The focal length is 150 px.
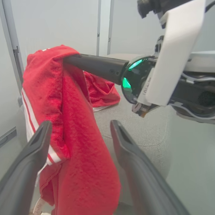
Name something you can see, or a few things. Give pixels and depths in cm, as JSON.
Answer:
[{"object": "hanging garment", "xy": [71, 134], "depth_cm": 17.2}, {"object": "seat", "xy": [140, 132], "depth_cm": 43.5}]

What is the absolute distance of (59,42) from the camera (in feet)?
3.345

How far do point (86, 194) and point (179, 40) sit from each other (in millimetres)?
191

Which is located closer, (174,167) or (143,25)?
(174,167)

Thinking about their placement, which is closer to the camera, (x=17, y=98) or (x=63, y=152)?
(x=63, y=152)

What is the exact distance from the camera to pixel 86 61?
168 millimetres

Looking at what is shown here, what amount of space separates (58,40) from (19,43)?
0.327 m

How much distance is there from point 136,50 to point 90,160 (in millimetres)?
1524

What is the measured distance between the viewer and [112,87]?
462 mm

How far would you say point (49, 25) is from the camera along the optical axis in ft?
2.937

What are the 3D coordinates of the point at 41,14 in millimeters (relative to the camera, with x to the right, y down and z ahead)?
(-381, -542, 809)

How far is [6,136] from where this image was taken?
2.487 feet

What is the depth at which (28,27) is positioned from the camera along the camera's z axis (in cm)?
75.6

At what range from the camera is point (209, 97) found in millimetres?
149

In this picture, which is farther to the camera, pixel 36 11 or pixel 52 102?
pixel 36 11

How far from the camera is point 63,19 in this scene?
3.282 feet

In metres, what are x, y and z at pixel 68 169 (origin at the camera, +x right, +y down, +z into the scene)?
(-0.049, 0.078, 0.176)

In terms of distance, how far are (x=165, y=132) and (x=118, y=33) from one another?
1338 mm
